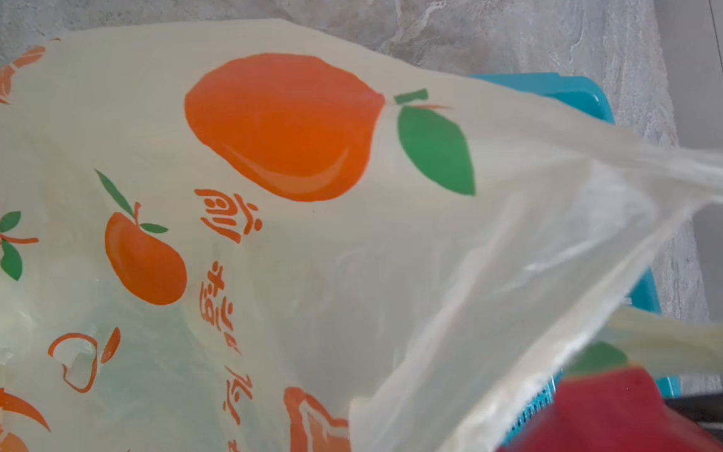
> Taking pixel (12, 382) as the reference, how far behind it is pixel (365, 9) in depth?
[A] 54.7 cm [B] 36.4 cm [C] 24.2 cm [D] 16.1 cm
D
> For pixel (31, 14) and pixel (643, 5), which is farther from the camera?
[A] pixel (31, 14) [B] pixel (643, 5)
B
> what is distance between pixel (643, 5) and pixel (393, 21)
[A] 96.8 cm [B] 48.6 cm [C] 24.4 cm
B
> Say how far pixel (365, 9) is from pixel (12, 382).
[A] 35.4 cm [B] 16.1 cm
A
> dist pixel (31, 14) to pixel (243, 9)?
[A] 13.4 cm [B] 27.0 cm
A
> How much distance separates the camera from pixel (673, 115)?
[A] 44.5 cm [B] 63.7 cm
B
